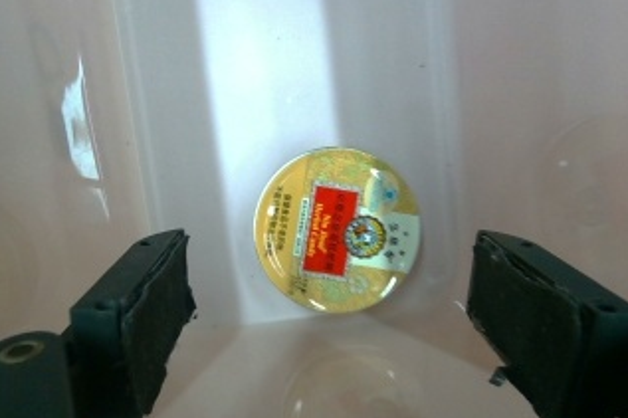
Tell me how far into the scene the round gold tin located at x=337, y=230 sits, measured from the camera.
About 0.178 metres from the camera.
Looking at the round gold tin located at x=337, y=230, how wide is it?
roughly 0.068 metres
